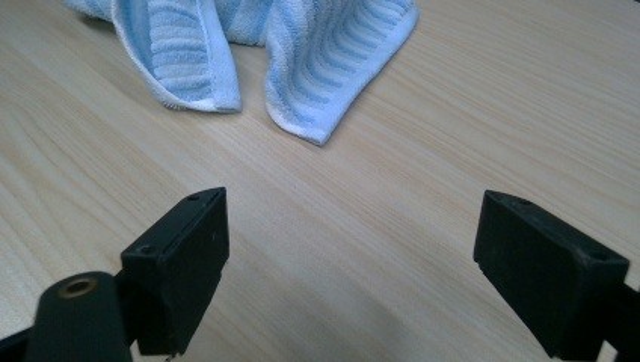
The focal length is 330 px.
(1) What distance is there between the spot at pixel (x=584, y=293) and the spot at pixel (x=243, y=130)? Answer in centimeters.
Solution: Somewhere around 14.7 cm.
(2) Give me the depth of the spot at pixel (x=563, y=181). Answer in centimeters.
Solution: Its depth is about 18.4 cm.
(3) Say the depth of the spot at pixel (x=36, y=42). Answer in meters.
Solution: Estimated at 0.183 m.
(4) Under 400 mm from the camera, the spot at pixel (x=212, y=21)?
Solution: yes
